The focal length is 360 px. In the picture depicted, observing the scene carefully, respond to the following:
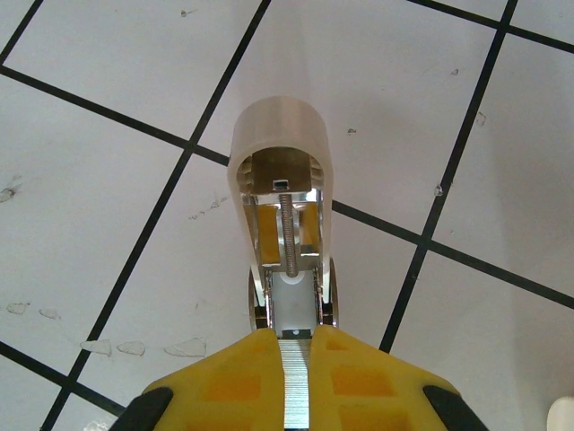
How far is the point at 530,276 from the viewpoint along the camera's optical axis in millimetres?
129

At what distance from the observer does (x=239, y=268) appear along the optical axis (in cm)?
13.4

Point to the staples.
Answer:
(295, 382)

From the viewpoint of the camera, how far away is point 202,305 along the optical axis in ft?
0.434

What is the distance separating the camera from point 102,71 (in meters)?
0.155

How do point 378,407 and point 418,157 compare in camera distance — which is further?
point 418,157

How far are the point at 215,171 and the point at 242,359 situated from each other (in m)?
0.086

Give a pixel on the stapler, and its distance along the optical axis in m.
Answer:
(280,165), 0.071 m

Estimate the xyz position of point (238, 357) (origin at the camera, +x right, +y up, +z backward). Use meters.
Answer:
(-0.010, -0.029, -0.075)

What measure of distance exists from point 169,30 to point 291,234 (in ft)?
0.404

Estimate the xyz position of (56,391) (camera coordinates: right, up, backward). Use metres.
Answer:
(-0.085, -0.063, -0.129)

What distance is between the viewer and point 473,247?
13.2 cm

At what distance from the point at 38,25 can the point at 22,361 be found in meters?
0.146

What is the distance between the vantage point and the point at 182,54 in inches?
6.09

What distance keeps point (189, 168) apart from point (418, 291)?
100 mm

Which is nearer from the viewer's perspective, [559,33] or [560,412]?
[560,412]

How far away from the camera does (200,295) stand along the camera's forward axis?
0.437 ft

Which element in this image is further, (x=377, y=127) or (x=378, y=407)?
(x=377, y=127)

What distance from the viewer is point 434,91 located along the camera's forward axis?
0.476ft
